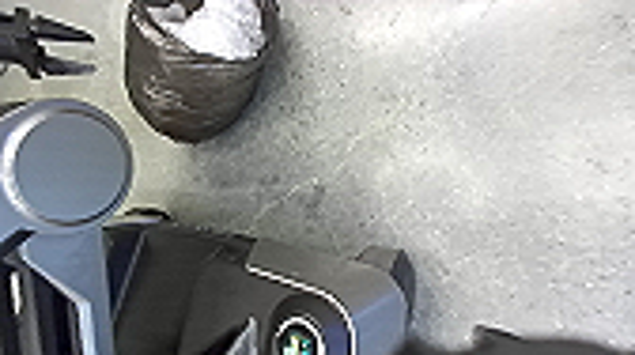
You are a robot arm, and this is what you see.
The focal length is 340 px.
Operator: Give me the range from the camera to point <444, 175>.
Robot: 566 millimeters
Operator: Checking: how far is point <493, 171> from my camera right now?
Robot: 532 millimeters
Operator: What's the camera depth reading for point <292, 16>?
Robot: 736 millimeters
Operator: How far off is point <300, 334> from whoever took this picture?
Robot: 340 millimeters
Operator: Which of point <561, 254> and point <440, 149> is at the greater distance from the camera?
Robot: point <440, 149>
Operator: How far does point <440, 149> sit from point <493, 171>?
Robot: 88 millimeters
Operator: How far away from the viewer does point <542, 202> sit?
Robot: 498 millimeters
